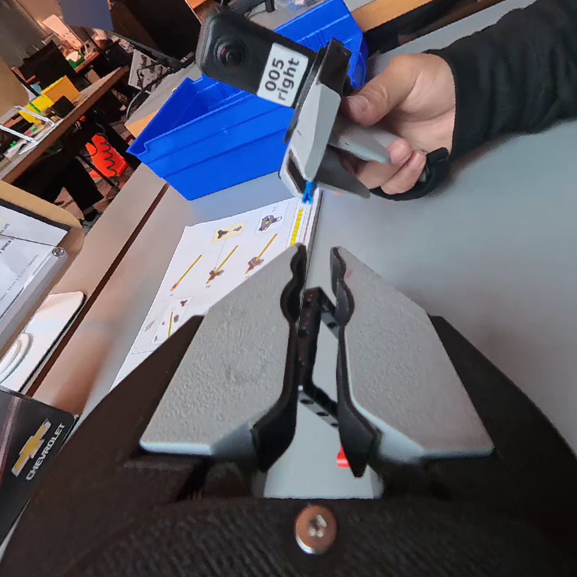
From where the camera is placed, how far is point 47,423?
34.1 centimetres

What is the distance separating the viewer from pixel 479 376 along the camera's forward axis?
75 mm

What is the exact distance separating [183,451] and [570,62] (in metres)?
0.33

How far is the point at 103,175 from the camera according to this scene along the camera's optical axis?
2673 mm

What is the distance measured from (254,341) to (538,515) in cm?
6.3

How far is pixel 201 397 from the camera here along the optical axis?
0.248ft

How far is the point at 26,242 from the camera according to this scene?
457 millimetres

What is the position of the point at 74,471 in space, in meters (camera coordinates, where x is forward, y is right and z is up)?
(0.064, -0.036, -0.031)

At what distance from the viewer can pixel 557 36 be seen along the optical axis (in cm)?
22.9

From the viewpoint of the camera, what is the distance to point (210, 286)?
375 mm

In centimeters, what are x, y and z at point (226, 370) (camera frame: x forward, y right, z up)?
(8.1, -1.3, -1.9)

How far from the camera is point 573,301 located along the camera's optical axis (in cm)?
19.1

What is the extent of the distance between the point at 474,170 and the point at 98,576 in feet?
1.10

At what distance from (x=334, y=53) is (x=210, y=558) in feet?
0.78

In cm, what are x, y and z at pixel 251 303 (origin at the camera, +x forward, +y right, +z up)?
(10.1, -1.0, -0.4)

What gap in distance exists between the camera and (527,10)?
24.2cm

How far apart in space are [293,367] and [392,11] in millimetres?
593
